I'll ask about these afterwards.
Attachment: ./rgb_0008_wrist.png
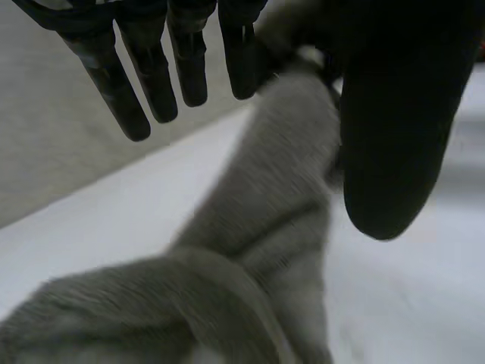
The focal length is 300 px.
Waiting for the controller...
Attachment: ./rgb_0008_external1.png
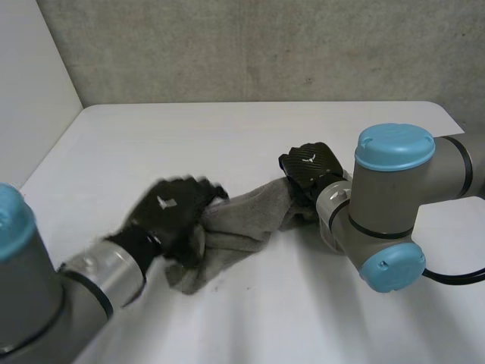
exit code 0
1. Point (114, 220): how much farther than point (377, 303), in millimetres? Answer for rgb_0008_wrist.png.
Around 182 millimetres deeper.
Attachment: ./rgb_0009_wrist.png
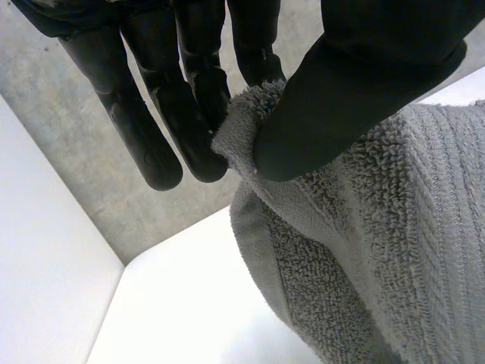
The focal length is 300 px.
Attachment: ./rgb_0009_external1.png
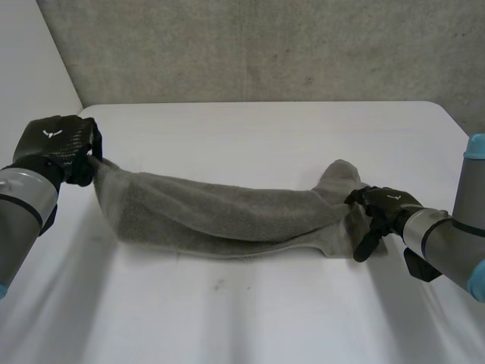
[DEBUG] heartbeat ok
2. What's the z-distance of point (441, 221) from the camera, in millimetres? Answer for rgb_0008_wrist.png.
Maybe 351 millimetres.
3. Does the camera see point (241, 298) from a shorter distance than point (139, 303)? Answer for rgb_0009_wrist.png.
Yes
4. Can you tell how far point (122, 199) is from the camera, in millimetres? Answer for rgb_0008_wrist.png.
Close to 542 millimetres.
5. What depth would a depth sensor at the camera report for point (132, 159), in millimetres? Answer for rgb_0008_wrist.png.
The depth is 745 millimetres.
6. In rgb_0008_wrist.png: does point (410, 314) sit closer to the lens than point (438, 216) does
Yes
